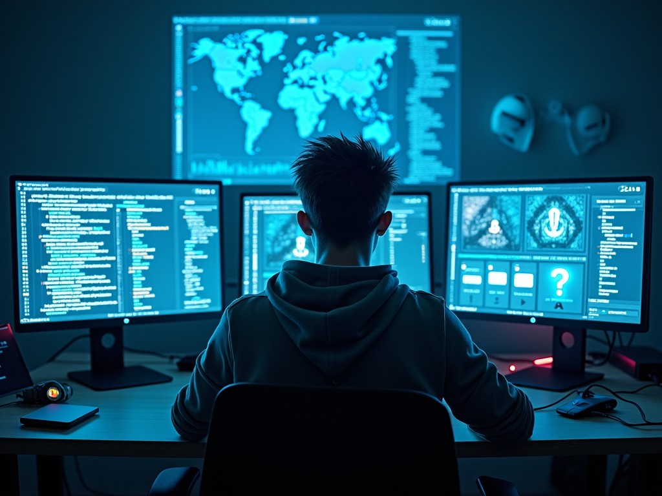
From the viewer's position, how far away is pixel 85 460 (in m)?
2.15

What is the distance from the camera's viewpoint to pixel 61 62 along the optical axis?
206 cm

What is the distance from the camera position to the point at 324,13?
2.06m

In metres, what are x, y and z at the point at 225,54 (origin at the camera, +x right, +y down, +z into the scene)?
(-0.39, -0.72, 2.06)

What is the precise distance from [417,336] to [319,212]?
0.99 ft

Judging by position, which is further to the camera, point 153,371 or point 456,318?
point 153,371

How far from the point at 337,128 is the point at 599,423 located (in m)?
1.32

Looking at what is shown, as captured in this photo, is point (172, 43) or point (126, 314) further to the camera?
point (172, 43)

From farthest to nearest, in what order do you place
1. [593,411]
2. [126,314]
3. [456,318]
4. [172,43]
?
1. [172,43]
2. [126,314]
3. [593,411]
4. [456,318]

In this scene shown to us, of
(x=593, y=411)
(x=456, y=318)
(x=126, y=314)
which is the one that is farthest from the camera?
(x=126, y=314)

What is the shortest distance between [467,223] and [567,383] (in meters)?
0.56

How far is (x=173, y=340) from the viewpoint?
213 cm

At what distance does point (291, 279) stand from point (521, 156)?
139 centimetres

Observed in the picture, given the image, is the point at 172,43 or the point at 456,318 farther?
the point at 172,43

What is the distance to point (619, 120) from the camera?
2057 millimetres

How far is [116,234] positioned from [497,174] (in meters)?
1.36

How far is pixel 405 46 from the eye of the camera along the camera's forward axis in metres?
2.06

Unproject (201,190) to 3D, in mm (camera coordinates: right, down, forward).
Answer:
(-415, -185, 1771)

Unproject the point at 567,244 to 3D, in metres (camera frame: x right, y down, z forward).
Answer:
(0.70, -0.01, 1.65)

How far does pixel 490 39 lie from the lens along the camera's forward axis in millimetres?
2059

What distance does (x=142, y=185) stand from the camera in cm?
169

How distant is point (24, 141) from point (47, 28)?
0.42 m

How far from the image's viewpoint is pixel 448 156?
6.84 feet
